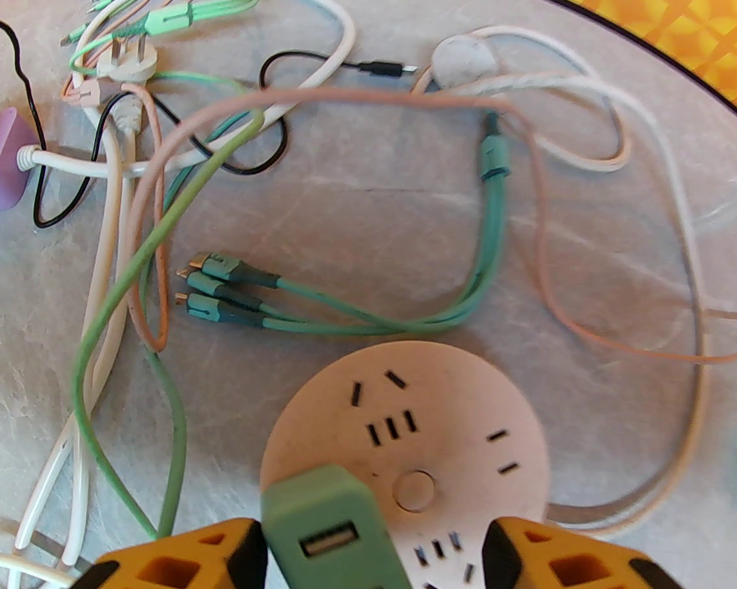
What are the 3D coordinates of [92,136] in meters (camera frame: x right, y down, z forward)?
(-0.144, -0.085, 0.179)

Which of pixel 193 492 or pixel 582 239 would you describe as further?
pixel 582 239

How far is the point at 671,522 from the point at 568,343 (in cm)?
12.7

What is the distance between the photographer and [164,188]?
6.87 inches

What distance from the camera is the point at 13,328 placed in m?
0.148

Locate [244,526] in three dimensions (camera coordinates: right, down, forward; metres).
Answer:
(-0.027, 0.051, 0.083)

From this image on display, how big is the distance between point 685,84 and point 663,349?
0.281m

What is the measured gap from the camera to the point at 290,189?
7.21 inches

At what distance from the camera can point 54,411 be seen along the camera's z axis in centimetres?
14.2

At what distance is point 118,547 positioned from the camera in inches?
5.15

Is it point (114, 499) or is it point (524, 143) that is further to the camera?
point (524, 143)

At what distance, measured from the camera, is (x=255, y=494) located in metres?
0.147

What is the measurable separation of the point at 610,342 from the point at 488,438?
93 millimetres

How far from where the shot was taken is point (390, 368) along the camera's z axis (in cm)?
13.8

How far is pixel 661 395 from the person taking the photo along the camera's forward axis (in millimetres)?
182

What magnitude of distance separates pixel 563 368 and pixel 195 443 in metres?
0.158
